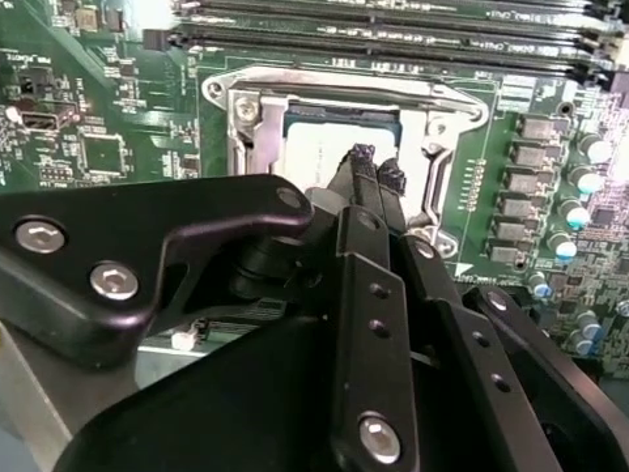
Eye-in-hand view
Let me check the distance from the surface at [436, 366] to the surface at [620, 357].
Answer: ~188 millimetres
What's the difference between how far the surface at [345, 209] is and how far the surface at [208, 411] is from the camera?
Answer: ~57 millimetres
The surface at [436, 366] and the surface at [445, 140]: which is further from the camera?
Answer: The surface at [445, 140]
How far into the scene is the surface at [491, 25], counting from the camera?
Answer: ~168 millimetres
